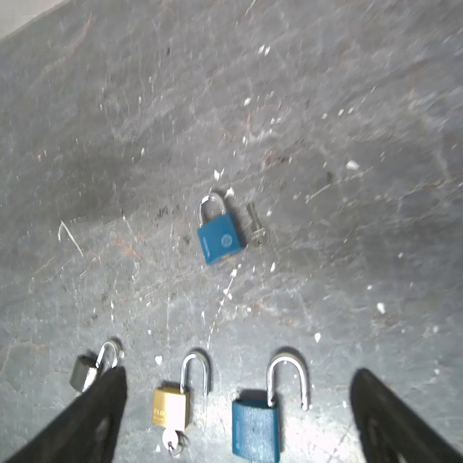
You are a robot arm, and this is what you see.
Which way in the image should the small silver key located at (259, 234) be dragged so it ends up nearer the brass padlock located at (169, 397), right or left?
left
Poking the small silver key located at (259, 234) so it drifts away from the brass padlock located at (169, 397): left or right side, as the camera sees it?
left
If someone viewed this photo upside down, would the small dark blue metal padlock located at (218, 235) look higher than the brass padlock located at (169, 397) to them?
no
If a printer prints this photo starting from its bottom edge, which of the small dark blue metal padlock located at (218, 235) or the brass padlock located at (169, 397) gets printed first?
the brass padlock
